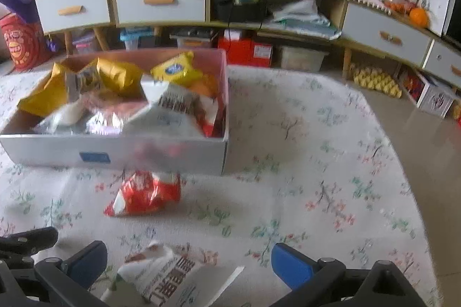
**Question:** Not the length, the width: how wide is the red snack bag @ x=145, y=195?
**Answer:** 1.4 in, roughly.

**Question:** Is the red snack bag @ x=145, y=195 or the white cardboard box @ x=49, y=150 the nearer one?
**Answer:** Looks like the red snack bag.

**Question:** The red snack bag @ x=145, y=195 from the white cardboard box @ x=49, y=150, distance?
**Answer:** Close to 5.0 in.

